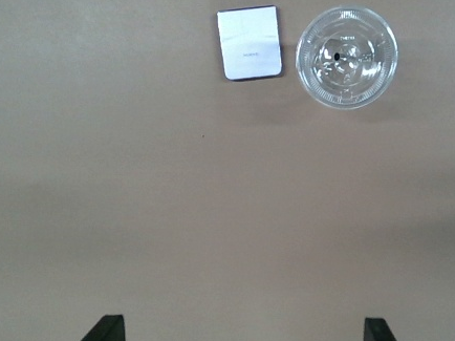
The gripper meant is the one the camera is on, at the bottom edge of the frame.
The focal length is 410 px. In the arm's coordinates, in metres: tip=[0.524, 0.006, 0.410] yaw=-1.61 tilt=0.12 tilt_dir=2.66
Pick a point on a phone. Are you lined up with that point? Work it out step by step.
Phone: at (250, 42)
Going straight down, the gripper lands at: (279, 157)
Error right in the picture ≈ -0.035 m
Error up in the picture ≈ 0.153 m
Picture right, in the arm's axes = (cos(yaw), sin(yaw)) = (cos(-1.61), sin(-1.61)) = (-0.039, -0.999)
Picture up, in the arm's axes = (-sin(yaw), cos(yaw)) = (0.999, -0.039)
Move = error right × picture right + error up × picture up = -0.035 × (-0.039, -0.999) + 0.153 × (0.999, -0.039) = (0.154, 0.029) m
Target = tip + move = (0.524, 0.006) + (0.154, 0.029) = (0.678, 0.035) m
Distance to move = √(0.154² + 0.029²) = 0.157 m
Lined up (within 0.02 m)? 0.157 ≥ 0.02, so no
